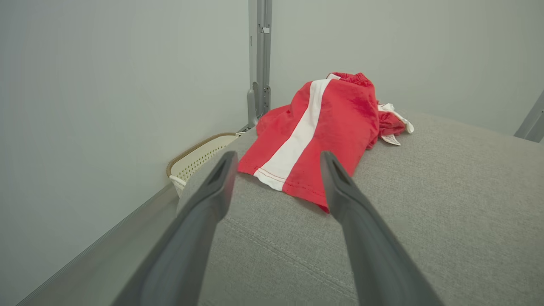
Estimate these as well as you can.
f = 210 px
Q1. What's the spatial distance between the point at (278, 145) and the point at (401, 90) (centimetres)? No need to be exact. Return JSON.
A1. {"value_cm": 67}

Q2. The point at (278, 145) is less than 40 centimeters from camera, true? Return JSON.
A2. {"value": true}

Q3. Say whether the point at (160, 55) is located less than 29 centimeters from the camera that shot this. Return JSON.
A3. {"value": false}

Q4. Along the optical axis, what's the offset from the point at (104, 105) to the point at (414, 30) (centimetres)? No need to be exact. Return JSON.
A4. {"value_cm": 24}

